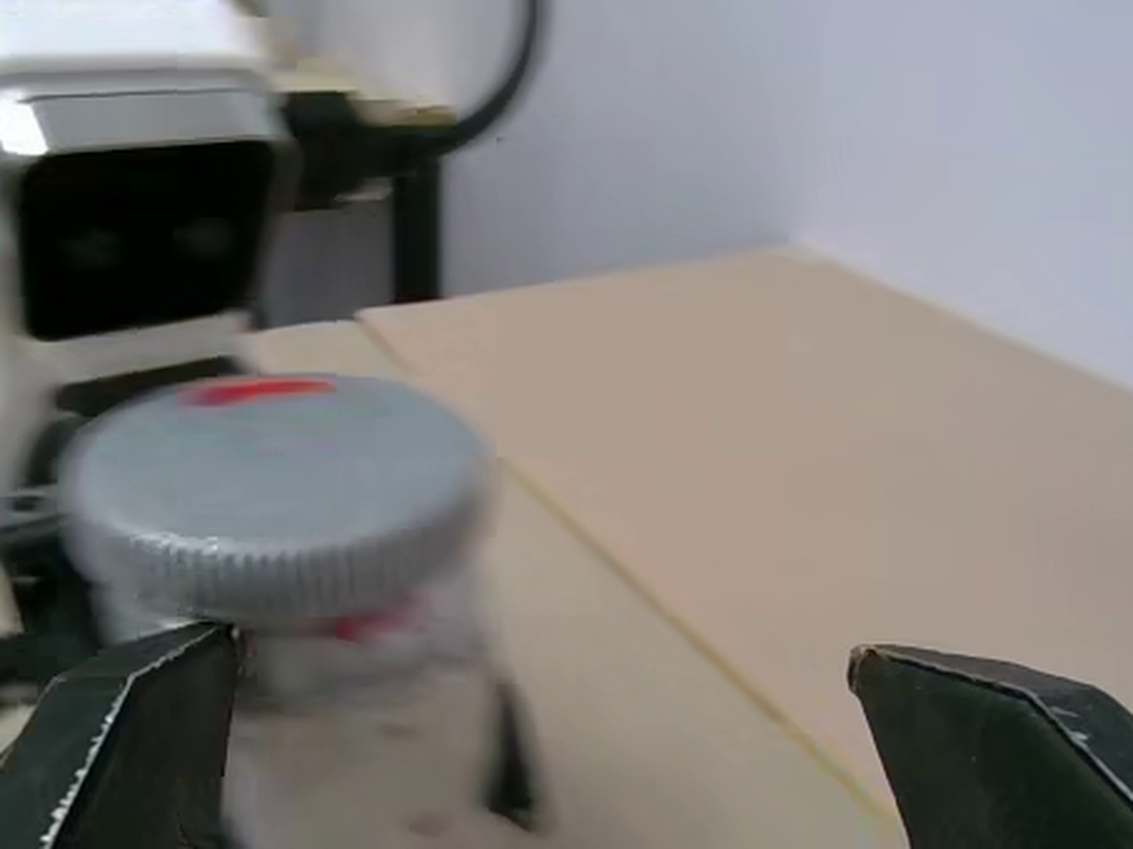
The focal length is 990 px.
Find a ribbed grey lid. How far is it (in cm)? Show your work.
Position in the image: (238, 500)
Endpoints: (67, 510), (486, 490)
Span in the image = √((486 - 67)² + (510 - 490)²) = 419 px
Physical span ≈ 4.9 cm
Distance = focal length × physical span / span in the image = 990 × 4.9 / 419 = 11.6 cm
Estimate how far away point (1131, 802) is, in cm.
6.4
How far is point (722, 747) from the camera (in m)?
0.350
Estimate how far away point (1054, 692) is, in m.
0.074
